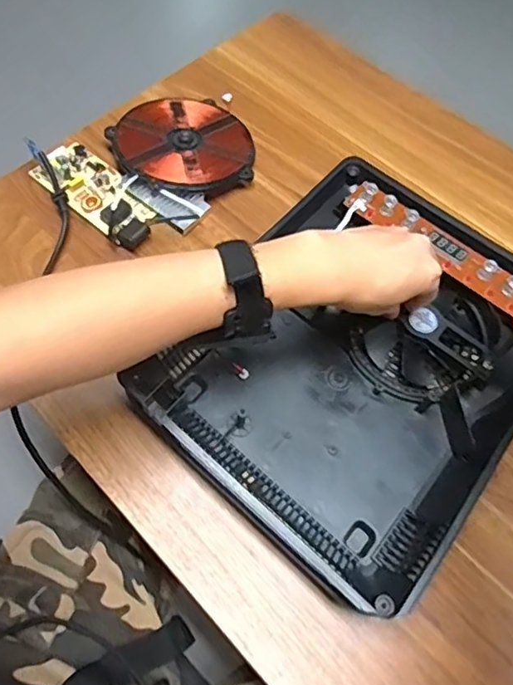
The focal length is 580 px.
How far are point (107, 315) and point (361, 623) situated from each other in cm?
30.9

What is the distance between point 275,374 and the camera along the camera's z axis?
531 mm

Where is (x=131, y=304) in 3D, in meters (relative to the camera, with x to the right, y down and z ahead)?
(-0.077, -0.024, 0.349)

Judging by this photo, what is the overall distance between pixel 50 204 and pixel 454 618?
0.546m

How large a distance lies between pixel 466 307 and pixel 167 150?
1.172 feet

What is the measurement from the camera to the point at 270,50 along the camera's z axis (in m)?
0.728

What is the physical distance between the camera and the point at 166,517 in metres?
0.487

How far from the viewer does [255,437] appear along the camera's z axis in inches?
19.74

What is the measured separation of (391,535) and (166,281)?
0.271 meters

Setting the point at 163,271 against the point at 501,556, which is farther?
the point at 501,556

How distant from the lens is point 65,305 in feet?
1.088

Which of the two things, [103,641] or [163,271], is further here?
[103,641]

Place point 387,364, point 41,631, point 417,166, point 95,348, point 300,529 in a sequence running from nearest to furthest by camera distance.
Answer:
point 95,348 < point 300,529 < point 387,364 < point 41,631 < point 417,166

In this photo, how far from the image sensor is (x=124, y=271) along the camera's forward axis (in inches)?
14.04

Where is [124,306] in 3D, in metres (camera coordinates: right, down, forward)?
(-0.080, -0.022, 0.346)

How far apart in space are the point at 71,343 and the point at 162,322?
0.186 ft

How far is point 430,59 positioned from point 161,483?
2.355 metres

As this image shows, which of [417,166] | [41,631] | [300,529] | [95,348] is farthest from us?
[417,166]

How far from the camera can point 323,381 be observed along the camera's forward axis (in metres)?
0.529

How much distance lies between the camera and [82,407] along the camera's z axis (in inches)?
20.33

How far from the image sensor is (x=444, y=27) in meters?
2.235

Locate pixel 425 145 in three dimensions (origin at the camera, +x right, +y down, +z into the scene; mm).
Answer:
(206, -242, 694)
